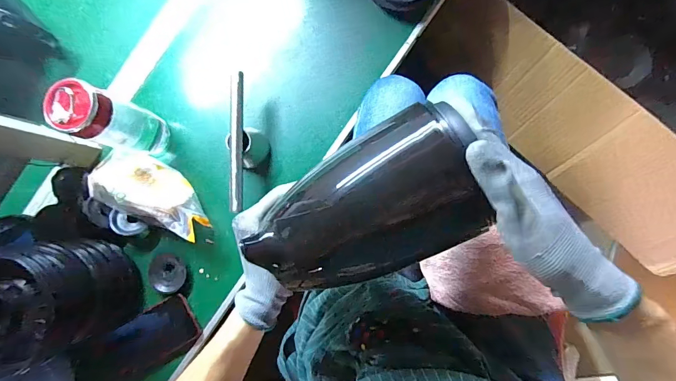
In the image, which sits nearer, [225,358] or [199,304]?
[225,358]

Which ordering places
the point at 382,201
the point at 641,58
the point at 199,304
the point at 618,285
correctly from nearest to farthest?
the point at 618,285
the point at 382,201
the point at 199,304
the point at 641,58

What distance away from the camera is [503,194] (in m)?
0.258

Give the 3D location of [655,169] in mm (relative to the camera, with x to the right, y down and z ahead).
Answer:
(519, -35, 610)

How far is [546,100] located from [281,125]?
1.522 feet

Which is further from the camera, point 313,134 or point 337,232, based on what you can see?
point 313,134

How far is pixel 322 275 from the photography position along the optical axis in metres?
0.353

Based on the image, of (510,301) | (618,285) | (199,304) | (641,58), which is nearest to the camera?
(618,285)

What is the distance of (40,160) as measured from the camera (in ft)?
1.903

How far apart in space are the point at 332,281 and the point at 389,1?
1.380 feet

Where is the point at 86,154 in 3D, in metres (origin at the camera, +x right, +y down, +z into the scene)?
(-0.405, -0.058, 0.601)

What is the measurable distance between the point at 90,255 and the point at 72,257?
34mm

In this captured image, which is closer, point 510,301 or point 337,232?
point 337,232

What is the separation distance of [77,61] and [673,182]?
103.2 centimetres

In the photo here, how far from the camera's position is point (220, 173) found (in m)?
0.613

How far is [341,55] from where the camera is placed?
60.8 centimetres

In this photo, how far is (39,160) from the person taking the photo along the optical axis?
579 mm

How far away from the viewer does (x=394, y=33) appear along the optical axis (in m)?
0.594

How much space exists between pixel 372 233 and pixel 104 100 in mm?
375

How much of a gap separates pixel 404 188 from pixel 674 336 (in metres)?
0.218

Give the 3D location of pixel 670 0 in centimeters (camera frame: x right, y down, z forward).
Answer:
(63.8, -36.5, 71.5)

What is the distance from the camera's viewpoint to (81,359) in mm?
585

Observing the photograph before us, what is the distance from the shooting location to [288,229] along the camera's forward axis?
33.8 cm
